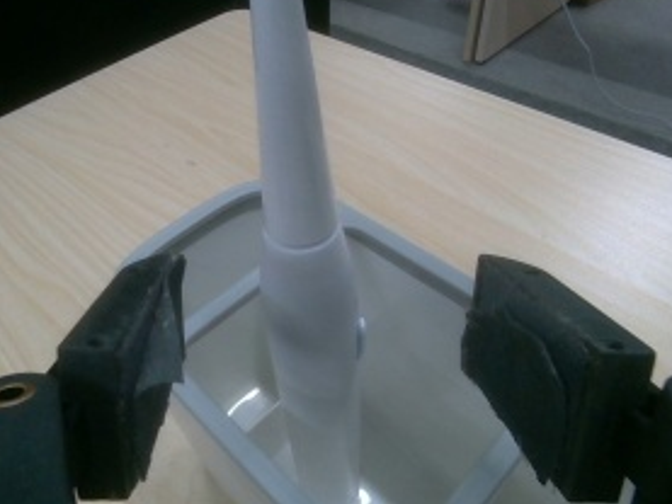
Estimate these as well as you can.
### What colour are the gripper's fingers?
Black or very dark grey

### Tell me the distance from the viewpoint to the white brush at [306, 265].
11.1 centimetres

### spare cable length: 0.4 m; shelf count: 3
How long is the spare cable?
The spare cable is 0.4 m long.

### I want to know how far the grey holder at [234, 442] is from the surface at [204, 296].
6.7 centimetres

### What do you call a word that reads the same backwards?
A palindrome

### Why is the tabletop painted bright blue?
The tabletop isn't blue; it has a pale wood-grain finish.

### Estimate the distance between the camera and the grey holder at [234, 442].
11.5 centimetres

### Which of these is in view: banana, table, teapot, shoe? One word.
Table

